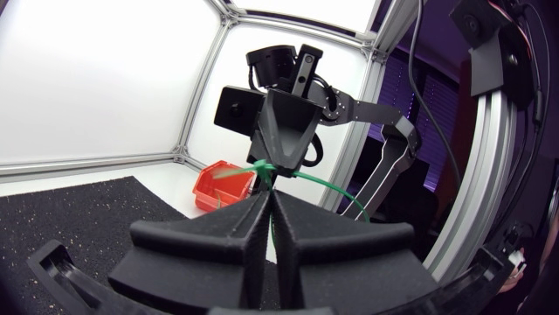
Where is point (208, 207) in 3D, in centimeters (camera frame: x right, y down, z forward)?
(-19.0, 19.6, 55.4)

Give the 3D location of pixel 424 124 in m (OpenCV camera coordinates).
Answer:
(1.959, -0.229, 1.967)

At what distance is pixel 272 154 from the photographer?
0.366ft

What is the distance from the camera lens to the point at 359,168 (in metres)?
1.713

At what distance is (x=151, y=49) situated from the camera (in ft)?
1.840

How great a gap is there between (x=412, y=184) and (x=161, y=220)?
1825mm

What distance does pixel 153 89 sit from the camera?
653 millimetres

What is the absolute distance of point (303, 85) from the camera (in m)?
0.168

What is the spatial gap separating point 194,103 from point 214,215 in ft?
3.013

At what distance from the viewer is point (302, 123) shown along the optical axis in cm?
15.7

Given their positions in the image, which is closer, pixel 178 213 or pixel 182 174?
pixel 178 213

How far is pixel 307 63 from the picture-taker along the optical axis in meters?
0.162

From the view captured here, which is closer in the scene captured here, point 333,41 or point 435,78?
point 333,41

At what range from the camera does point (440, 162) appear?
1.862 metres

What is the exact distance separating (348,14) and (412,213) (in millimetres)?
1578

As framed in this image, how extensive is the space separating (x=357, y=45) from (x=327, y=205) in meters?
0.667

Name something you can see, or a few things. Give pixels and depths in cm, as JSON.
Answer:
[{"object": "box", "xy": [224, 183], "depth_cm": 73.9}]
